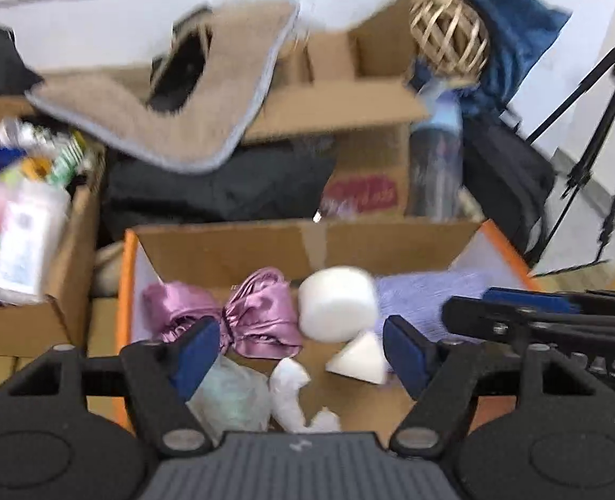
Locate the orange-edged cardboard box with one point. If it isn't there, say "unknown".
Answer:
[221, 249]
